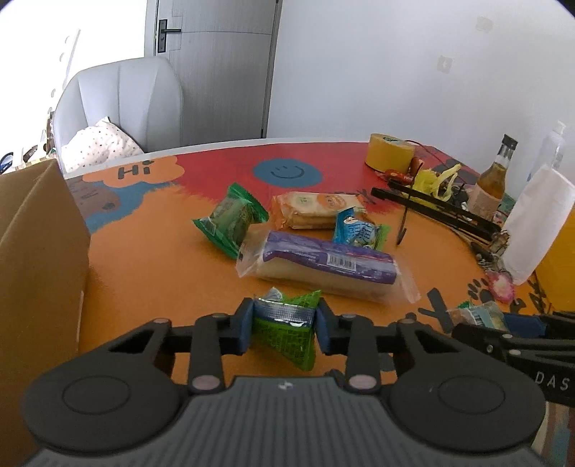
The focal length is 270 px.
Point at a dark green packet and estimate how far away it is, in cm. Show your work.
Pixel: (230, 219)
Edge pixels: (212, 242), (255, 199)
Apparent size = √((255 − 212)² + (242 − 199)²) = 61 px
True size ≈ 5.5 cm
Depth = focal length × true size ÷ apparent size = 270 × 5.5 ÷ 61 = 24.3 cm
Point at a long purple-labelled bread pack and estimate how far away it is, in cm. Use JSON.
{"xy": [323, 266], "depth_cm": 19.2}
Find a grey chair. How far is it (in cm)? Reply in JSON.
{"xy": [122, 107], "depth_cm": 71.3}
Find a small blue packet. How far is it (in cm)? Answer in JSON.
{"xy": [357, 230], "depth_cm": 23.4}
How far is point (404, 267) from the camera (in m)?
0.242
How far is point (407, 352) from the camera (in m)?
0.075
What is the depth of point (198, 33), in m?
1.244
